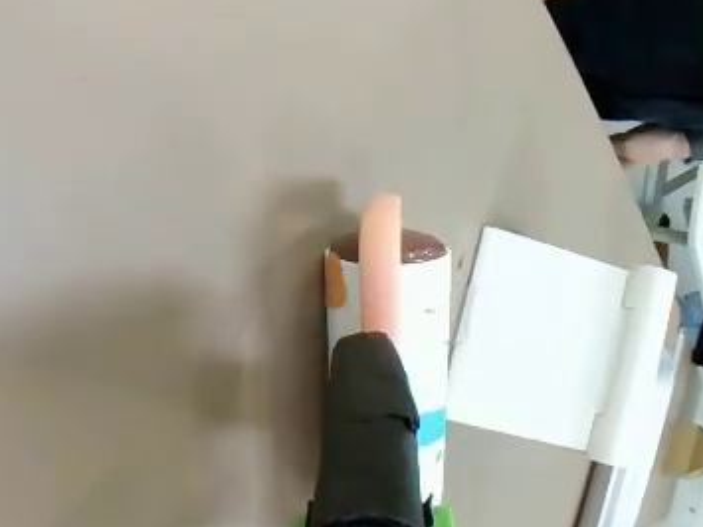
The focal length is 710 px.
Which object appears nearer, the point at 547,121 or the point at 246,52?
the point at 246,52

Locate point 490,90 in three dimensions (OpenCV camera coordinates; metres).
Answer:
(0.070, -0.090, 0.356)

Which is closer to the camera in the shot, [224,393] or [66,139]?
[66,139]

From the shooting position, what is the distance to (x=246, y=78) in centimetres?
21.2

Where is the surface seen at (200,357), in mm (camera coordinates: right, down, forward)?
(-46, 28, 213)

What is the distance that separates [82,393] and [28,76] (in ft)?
0.270

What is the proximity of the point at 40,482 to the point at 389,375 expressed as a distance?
95 mm

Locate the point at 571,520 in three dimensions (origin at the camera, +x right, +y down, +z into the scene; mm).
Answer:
(229, 260, 680)

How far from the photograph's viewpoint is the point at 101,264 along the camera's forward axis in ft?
0.586

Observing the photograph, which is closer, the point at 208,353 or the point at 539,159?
the point at 208,353

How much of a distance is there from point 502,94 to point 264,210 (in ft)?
0.624

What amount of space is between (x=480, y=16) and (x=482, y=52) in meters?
0.018

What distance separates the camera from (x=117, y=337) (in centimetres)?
18.6

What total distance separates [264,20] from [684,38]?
0.535m

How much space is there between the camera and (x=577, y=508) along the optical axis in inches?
27.24

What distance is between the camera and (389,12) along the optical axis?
0.271 m

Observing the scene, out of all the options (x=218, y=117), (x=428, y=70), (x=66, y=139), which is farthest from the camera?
(x=428, y=70)

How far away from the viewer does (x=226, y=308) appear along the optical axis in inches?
8.69

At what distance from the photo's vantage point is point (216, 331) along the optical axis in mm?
218

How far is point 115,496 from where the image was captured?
191 mm

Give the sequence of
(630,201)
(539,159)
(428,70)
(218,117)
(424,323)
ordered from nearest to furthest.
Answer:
(218,117) < (424,323) < (428,70) < (539,159) < (630,201)

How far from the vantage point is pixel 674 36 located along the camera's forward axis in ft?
2.003

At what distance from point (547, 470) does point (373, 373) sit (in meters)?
0.448
